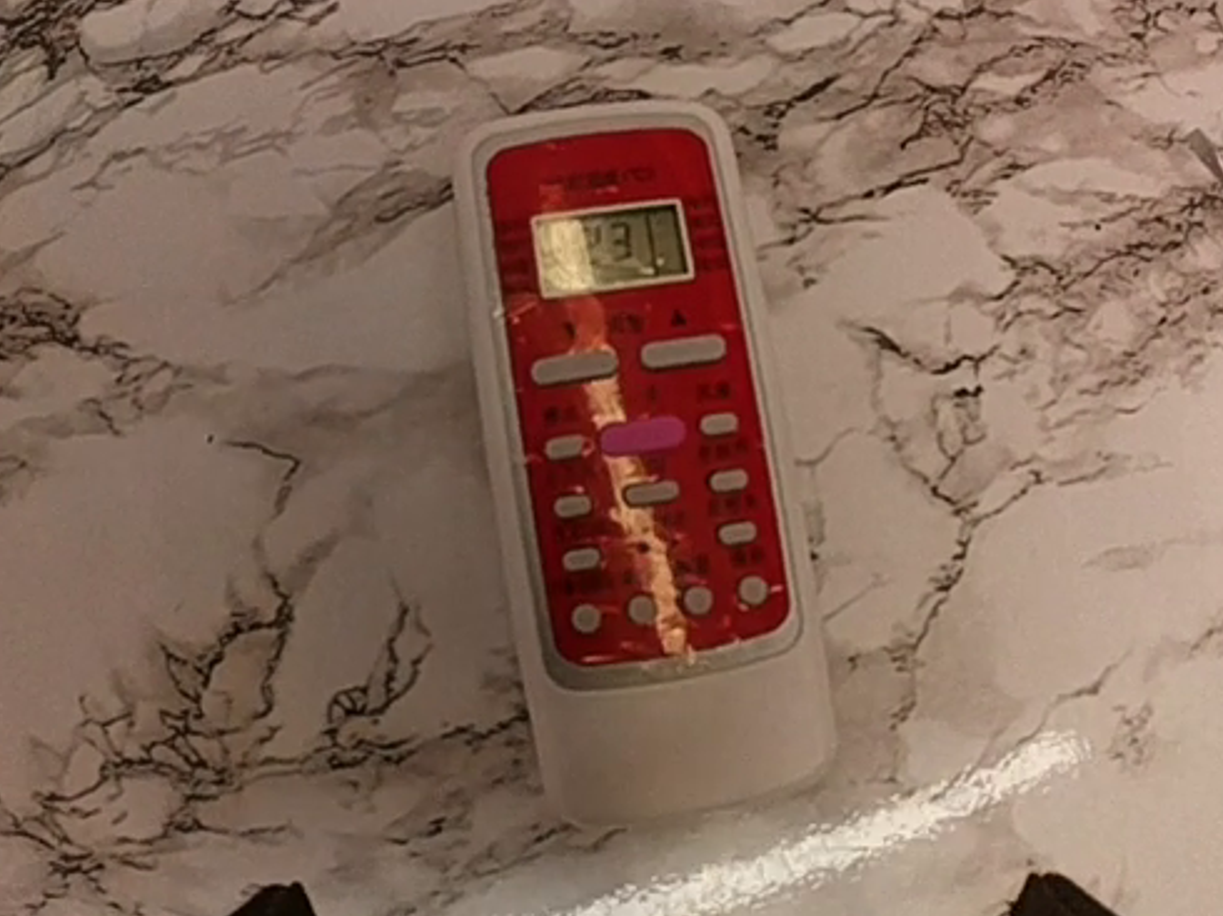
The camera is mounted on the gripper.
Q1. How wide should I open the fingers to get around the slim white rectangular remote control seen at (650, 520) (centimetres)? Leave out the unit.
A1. 5.0

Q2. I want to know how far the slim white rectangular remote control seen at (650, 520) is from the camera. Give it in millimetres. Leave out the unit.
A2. 143

